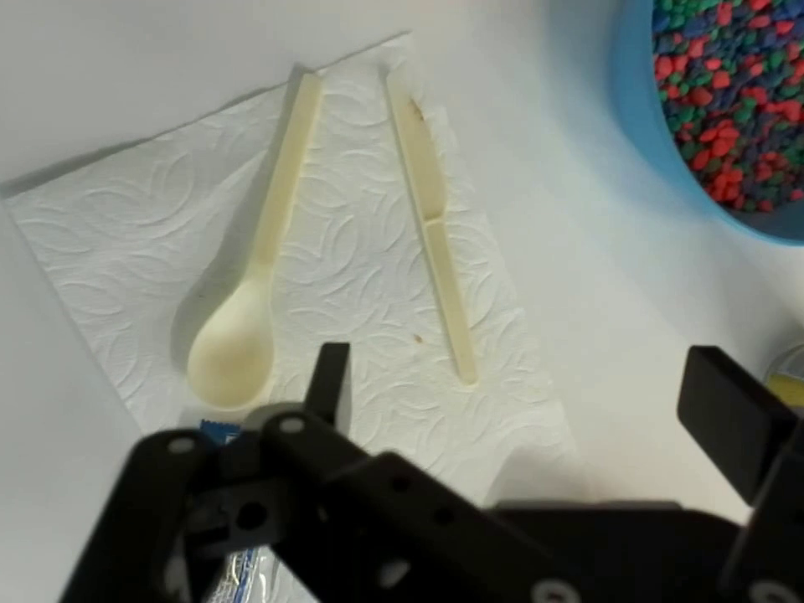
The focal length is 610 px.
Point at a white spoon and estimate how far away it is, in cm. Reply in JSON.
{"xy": [231, 353], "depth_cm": 26.3}
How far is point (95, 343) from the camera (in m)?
0.252
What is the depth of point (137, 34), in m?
0.243
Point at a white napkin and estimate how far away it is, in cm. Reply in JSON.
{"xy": [138, 224], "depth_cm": 25.1}
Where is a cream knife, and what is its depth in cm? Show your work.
Location: (425, 174)
Edge pixels: (399, 70), (476, 380)
Size in the image = sqrt((476 - 399)^2 + (380 - 70)^2) = 319 px
True size ≈ 14.9 cm
Distance from the camera = focal length * true size / size in the image = 610 * 14.9 / 319 = 28.5 cm
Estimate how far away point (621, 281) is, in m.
0.320
